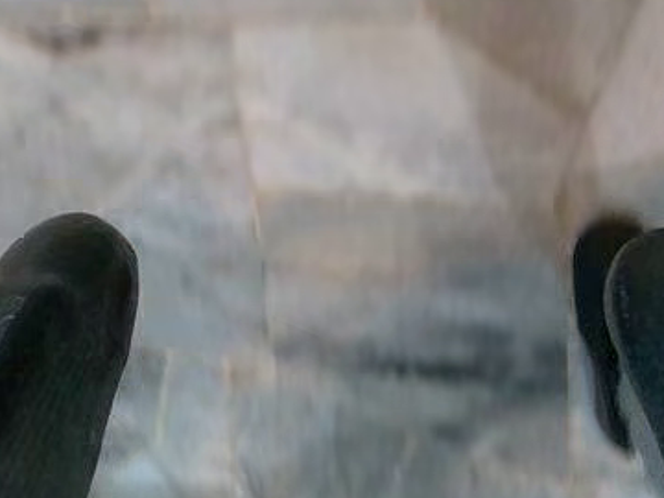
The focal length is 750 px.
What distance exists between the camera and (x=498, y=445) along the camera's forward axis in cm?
68.1

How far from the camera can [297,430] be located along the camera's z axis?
28.53 inches

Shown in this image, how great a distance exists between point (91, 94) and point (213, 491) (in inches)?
16.17

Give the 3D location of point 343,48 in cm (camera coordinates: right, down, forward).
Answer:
(1.1, -18.0, 66.7)

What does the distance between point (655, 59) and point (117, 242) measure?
2.018 ft

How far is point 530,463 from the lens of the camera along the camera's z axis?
0.68 meters

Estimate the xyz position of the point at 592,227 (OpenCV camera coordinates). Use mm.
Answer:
(222, -18, 642)

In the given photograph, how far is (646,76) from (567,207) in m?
0.13

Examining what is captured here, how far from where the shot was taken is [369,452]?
710 millimetres

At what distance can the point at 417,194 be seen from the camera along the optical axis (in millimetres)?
670

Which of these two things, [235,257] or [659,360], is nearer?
[659,360]

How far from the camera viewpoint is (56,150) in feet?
2.45

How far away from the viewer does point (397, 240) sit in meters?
0.68

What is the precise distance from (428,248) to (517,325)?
102mm

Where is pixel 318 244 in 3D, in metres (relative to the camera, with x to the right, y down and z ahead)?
(-0.013, -0.005, 0.695)

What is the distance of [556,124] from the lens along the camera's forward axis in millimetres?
638

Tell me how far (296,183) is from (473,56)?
0.640 feet

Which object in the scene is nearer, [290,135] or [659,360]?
[659,360]

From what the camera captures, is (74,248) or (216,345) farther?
(216,345)

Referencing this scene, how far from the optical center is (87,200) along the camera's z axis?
744mm

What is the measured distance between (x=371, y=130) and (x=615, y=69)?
212 millimetres
